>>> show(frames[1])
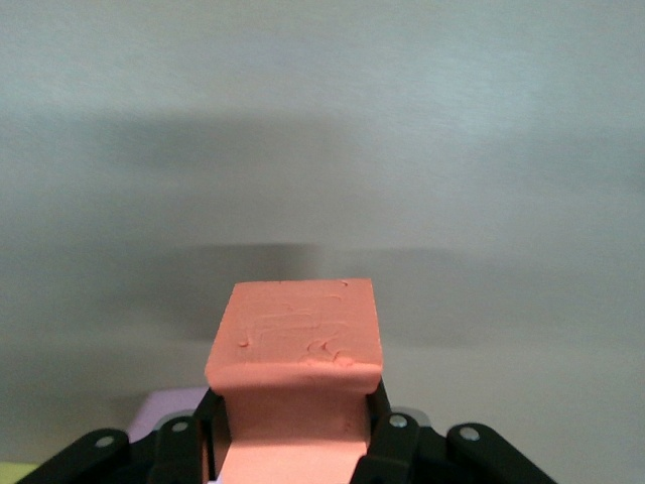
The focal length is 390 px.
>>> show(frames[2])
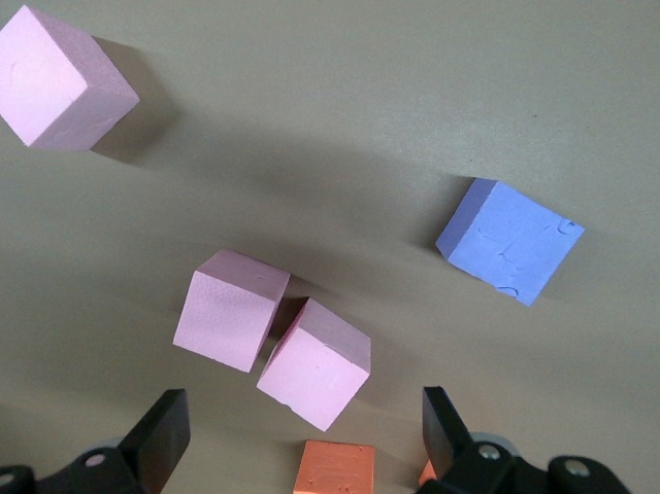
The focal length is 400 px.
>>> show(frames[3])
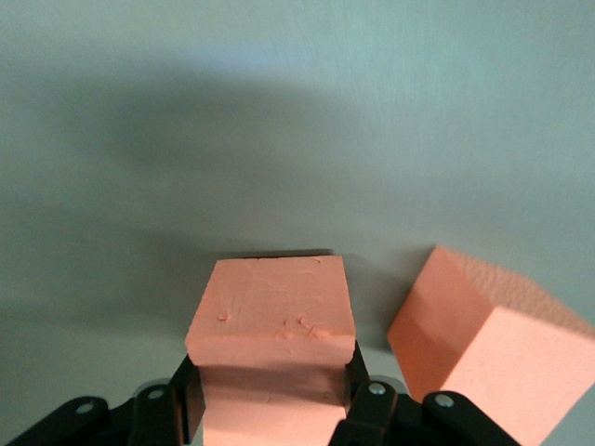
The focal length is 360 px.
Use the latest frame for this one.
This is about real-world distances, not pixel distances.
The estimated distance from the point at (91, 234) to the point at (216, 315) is 3.5 inches.
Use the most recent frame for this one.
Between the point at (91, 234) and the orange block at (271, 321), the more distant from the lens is the point at (91, 234).
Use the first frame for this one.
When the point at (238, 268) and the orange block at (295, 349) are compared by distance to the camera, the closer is the orange block at (295, 349).
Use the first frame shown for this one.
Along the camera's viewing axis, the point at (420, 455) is 4.1 inches out.
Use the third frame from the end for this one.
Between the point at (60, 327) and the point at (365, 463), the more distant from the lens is the point at (60, 327).
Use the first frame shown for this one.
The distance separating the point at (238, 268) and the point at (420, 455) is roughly 7.2 inches.
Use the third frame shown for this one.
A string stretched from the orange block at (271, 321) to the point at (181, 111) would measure 4.0 inches.
